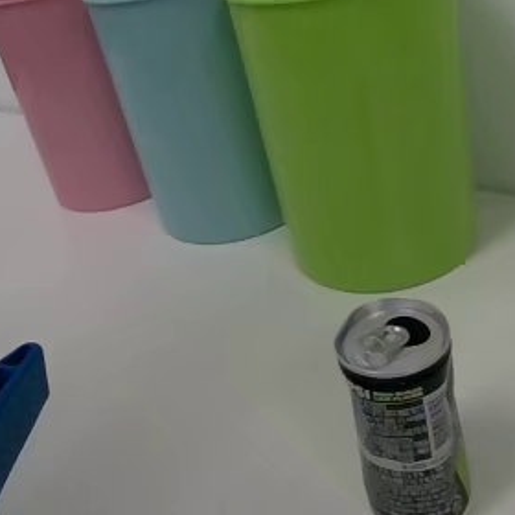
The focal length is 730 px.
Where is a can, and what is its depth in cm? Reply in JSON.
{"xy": [403, 444], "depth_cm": 31.5}
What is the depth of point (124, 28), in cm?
54.2
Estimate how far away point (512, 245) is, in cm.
54.3
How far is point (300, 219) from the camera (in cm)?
52.8
